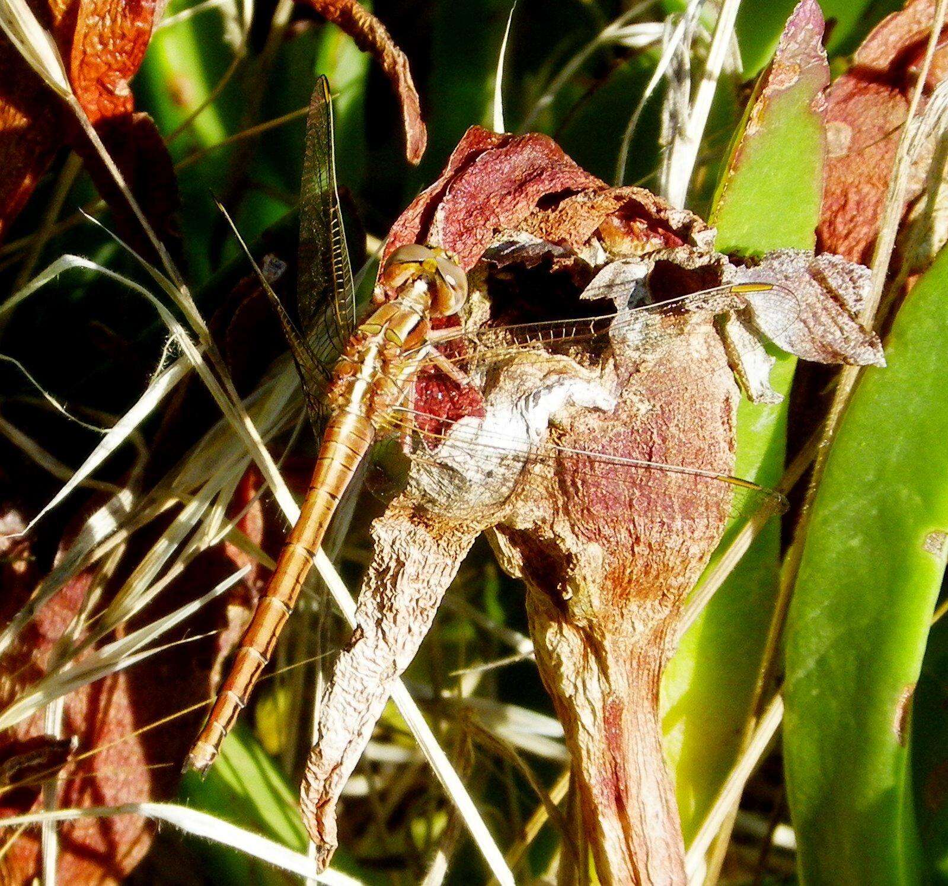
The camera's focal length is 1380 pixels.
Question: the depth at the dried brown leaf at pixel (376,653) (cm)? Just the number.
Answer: 9.3

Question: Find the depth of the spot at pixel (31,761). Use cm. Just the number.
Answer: 10.6

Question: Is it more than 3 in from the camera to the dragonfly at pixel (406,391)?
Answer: yep

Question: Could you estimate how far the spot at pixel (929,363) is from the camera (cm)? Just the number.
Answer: 9.6

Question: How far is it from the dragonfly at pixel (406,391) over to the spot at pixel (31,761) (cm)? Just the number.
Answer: 4.0

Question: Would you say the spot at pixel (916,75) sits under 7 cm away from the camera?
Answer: nope

